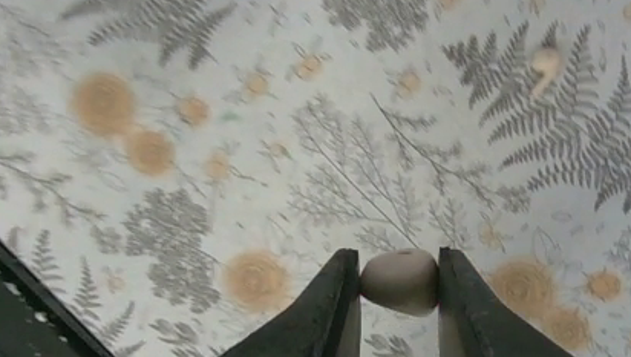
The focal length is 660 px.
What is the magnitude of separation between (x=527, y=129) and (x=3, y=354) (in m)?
0.378

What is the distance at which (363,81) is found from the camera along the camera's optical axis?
41.0 cm

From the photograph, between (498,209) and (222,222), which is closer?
(498,209)

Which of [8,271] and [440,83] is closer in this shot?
[440,83]

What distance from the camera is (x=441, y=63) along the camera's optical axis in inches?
15.78

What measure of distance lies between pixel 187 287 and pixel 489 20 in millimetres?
258

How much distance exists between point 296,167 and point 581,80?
0.186 metres

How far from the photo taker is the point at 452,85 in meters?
0.402

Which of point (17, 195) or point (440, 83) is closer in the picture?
point (440, 83)

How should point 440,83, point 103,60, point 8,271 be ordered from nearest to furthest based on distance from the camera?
point 440,83
point 103,60
point 8,271

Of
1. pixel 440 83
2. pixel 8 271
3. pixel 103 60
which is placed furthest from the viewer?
pixel 8 271

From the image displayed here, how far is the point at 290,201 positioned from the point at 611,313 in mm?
223

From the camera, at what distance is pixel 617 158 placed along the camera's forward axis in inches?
15.57

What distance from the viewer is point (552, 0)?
1.263ft

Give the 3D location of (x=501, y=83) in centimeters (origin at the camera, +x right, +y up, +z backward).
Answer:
(11.5, 5.9, -39.8)

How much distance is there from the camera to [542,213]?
408mm

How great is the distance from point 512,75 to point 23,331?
362 mm

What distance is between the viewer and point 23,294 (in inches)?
18.35

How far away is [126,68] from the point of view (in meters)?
0.429

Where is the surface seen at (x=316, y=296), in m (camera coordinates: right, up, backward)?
(0.001, -0.020, -0.111)

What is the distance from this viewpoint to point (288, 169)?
1.397ft

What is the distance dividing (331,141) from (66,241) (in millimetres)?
186

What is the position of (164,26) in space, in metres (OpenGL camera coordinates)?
(-0.090, 0.093, -0.421)
